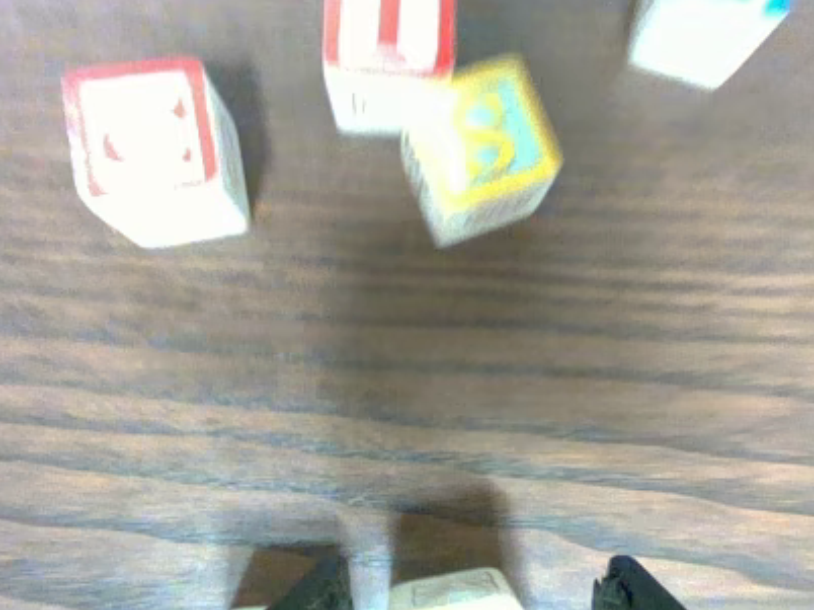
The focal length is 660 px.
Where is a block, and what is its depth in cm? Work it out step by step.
Location: (148, 118)
Edge pixels: (140, 61), (170, 245)
Size in pixels = sqrt((170 - 140)^2 + (245 - 61)^2) = 186 px
True size ≈ 4.4 cm
Distance = focal length * true size / size in pixels = 660 * 4.4 / 186 = 15.6 cm
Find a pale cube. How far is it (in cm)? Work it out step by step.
Location: (697, 33)
Edge pixels: (630, 42), (764, 42)
Size in pixels = 764 - 630 = 134 px
True size ≈ 3.5 cm
Distance = focal length * true size / size in pixels = 660 * 3.5 / 134 = 17.2 cm
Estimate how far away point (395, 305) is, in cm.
17.8
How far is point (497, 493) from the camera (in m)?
0.18
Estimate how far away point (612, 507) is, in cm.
17.8
